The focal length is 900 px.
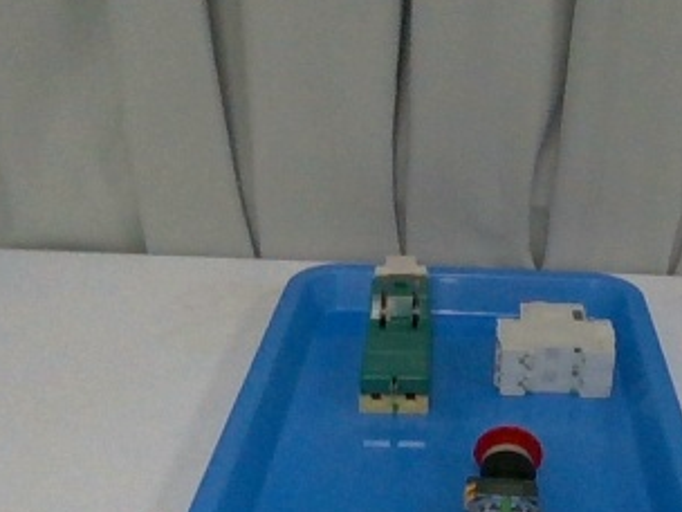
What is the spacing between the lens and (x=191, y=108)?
71.1 cm

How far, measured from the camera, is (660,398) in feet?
1.666

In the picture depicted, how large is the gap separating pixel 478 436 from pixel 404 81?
11.10 inches

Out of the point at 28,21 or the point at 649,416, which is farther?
the point at 28,21

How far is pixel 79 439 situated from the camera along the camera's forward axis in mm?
558

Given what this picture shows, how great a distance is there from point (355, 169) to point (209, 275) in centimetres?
14.9

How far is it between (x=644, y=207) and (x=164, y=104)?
37.8cm

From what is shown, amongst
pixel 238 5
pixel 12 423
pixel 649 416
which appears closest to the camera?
pixel 649 416

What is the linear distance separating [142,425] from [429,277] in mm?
216

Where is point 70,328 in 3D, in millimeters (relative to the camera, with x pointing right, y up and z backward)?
(-196, -55, -678)

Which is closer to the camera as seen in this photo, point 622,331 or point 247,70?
point 622,331

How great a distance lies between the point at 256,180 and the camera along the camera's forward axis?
73.1 cm

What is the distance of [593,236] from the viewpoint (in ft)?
2.327

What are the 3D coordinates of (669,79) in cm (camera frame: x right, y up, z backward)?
(23.6, 12.6, -63.3)

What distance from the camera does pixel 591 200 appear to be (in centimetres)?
69.2

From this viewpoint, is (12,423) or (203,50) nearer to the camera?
(12,423)

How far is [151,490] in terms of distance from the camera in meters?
0.509

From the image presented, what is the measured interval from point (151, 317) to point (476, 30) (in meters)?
0.317

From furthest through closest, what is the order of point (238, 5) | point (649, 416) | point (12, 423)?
point (238, 5) > point (12, 423) > point (649, 416)

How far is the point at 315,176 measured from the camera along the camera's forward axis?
28.49 inches

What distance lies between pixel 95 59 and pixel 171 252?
165mm

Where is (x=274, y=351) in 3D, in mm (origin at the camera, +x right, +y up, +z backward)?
(-41, -61, -575)

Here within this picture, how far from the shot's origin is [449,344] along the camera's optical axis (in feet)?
2.063
